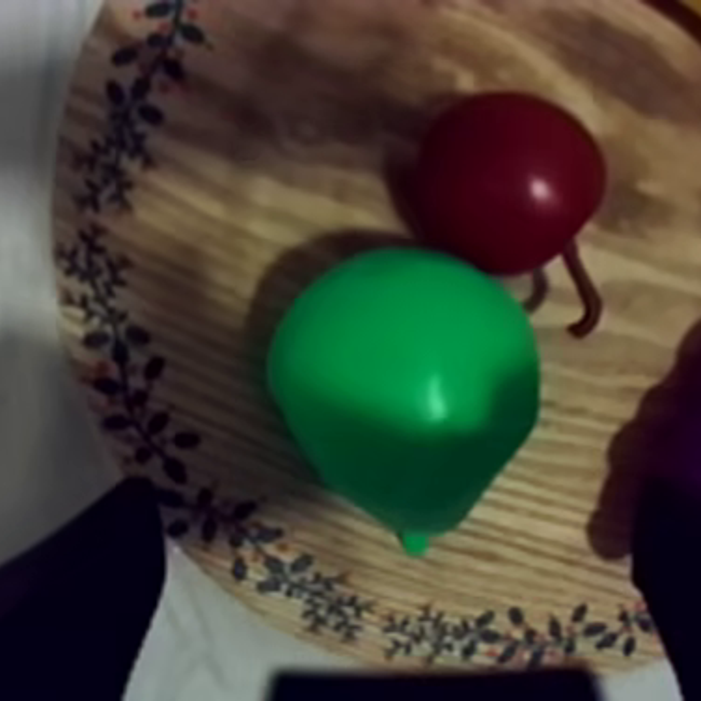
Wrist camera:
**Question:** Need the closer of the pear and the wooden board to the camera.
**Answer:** pear

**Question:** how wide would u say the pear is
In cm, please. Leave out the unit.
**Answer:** 6.4

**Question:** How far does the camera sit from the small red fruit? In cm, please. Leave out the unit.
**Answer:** 16.9

